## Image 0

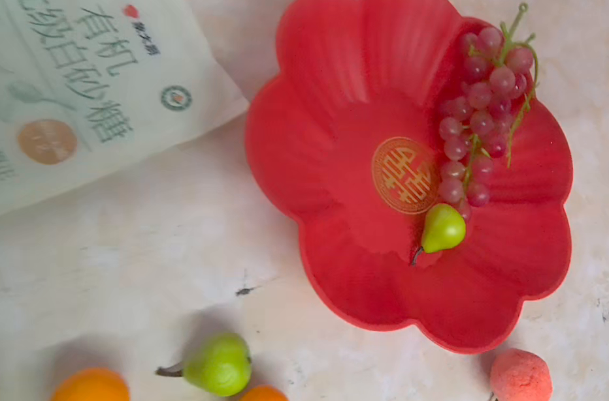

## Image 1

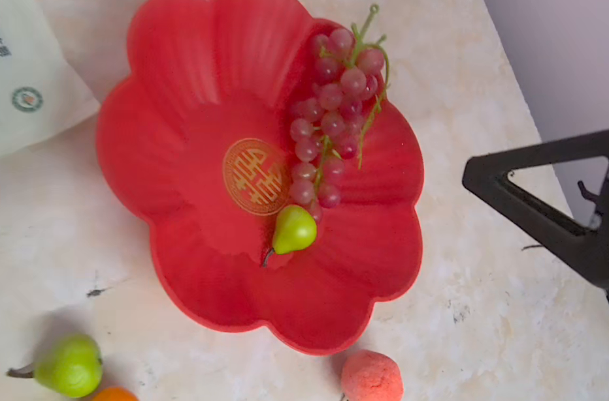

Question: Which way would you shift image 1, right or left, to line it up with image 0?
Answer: Right.

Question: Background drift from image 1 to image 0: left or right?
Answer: Right.

